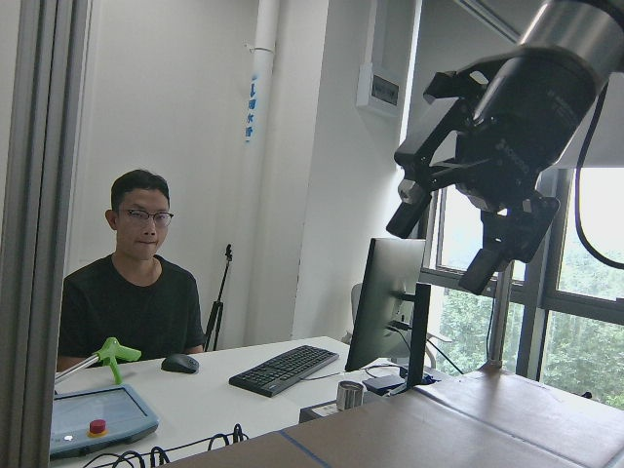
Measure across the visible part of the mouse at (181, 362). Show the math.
Actual size ≈ 9.8 cm
Opposite edges: (163, 361), (198, 364)
Size in the image = sqrt((198 - 163)^2 + (364 - 361)^2) = 35 px
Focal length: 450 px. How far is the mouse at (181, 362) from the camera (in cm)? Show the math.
Depth = focal length * actual size / size in the image = 450 * 9.8 / 35 = 126.0 cm
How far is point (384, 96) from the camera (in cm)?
276.4
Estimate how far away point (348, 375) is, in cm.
141.2
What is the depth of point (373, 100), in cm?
269.6
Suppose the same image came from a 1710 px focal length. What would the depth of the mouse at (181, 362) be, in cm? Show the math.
Depth = focal length * actual size / size in the image = 1710 * 9.8 / 35 = 478.8 cm
